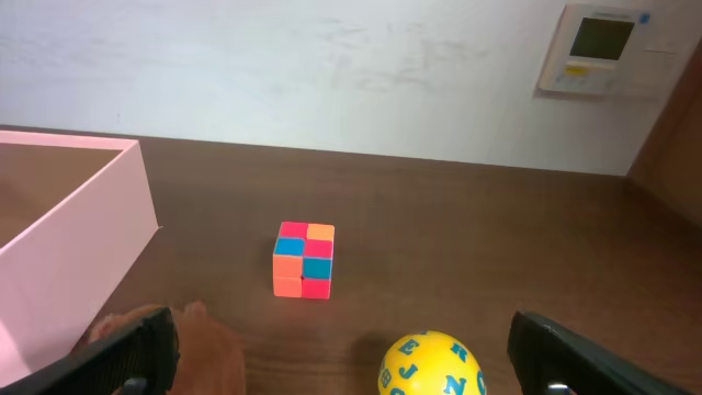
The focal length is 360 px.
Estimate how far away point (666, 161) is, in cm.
59.1
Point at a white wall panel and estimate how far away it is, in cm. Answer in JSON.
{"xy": [557, 71], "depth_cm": 55.4}
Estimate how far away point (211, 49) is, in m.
0.542
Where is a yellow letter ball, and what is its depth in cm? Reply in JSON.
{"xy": [432, 365], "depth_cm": 20.6}
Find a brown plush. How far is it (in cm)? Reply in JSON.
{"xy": [197, 346], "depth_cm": 27.4}
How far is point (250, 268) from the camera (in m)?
0.354
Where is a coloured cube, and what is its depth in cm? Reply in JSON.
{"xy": [304, 260], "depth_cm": 30.4}
